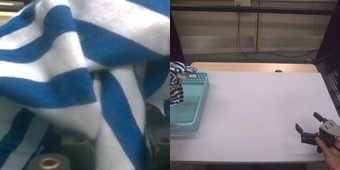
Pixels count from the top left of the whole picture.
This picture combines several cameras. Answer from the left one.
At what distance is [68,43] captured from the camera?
0.272 ft

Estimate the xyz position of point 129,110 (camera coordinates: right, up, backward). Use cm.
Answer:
(1.5, -0.9, -8.7)

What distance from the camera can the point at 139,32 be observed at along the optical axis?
0.084 meters

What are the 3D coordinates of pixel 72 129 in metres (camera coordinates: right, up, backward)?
(-0.004, -0.015, -0.084)

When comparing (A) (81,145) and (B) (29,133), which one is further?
(B) (29,133)

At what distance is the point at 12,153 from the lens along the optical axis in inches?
4.30

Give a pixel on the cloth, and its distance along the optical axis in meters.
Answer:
(96,76), 0.091 meters

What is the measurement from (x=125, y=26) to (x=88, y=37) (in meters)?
0.012

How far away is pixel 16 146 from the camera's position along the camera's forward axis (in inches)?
4.12

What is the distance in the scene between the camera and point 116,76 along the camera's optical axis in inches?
3.48

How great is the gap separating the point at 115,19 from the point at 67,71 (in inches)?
0.90

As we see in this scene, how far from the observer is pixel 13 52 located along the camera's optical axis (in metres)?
0.095

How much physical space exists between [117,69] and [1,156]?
0.064m

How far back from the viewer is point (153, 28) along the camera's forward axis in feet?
0.276

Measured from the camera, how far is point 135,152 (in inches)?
3.29

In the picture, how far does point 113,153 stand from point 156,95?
30mm
